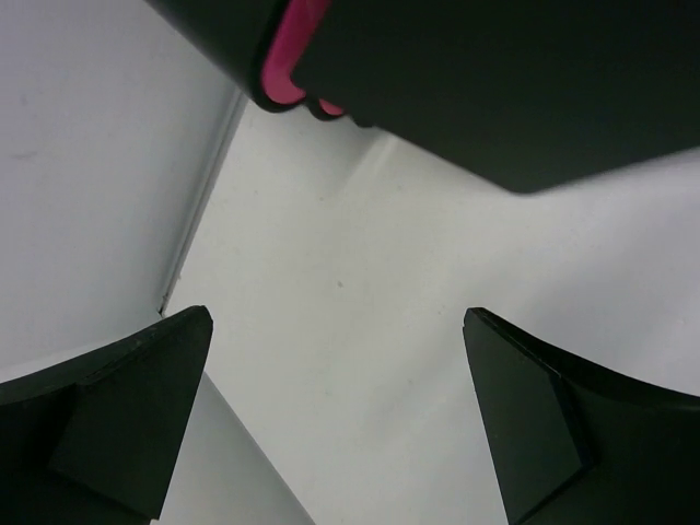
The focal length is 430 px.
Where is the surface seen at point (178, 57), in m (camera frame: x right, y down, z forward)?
(-0.204, -0.247, 0.496)

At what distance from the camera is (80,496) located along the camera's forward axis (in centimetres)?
8.0

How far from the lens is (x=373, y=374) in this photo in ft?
1.564

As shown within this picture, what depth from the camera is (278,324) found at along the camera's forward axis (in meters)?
0.555

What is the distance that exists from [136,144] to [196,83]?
0.109 meters

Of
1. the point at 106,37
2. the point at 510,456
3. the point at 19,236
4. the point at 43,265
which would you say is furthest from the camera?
the point at 43,265

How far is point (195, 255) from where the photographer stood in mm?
638

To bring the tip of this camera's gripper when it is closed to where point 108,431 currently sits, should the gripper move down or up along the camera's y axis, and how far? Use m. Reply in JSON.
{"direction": "down", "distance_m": 0.018}

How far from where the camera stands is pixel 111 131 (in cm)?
50.7

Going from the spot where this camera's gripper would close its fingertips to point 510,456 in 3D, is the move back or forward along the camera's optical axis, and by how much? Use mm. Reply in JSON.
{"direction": "back", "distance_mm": 42}

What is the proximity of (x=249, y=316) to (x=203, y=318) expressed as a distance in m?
0.453

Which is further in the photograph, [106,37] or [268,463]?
[268,463]

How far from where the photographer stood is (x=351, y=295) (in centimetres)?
47.8

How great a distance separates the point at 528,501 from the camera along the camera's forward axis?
96mm

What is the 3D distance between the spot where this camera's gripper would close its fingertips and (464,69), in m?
0.153

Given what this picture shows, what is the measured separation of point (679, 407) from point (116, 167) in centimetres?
61.6

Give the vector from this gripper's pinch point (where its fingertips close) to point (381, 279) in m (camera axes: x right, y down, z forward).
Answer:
(0.035, -0.005, 0.301)

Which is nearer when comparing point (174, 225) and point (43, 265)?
point (43, 265)

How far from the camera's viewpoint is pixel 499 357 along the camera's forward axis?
114 millimetres

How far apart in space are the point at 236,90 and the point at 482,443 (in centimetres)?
49.8

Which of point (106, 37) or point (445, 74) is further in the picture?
point (106, 37)

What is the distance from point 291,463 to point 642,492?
58.7 cm

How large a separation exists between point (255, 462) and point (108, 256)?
40.4 centimetres

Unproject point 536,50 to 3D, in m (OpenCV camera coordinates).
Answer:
(0.086, -0.102, 0.199)

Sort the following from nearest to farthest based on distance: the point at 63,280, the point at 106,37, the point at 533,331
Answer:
the point at 533,331
the point at 106,37
the point at 63,280

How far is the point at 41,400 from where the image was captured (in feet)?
0.229

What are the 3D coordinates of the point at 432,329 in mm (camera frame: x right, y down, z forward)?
(79, 61, 425)
